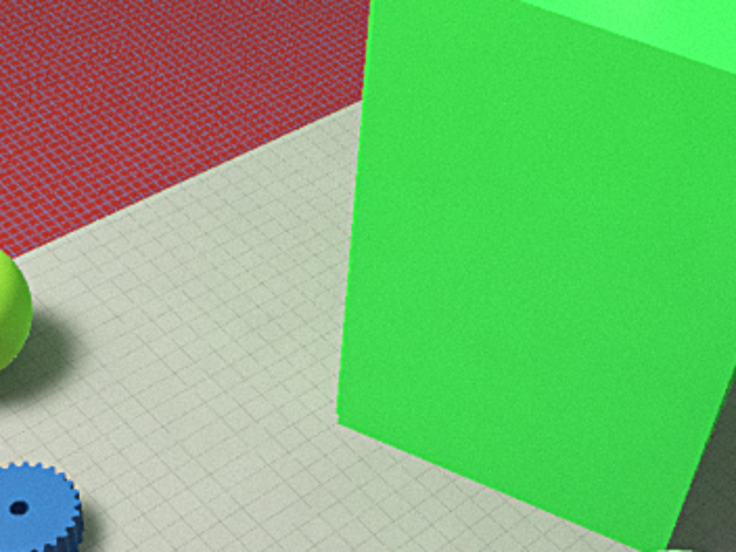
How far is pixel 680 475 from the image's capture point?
21.56 inches

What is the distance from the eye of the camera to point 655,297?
498mm

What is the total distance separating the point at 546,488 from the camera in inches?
23.18

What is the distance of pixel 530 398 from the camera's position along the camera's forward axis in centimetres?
56.0

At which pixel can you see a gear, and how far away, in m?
[21,523], 0.554 m

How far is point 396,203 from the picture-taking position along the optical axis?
0.528 m
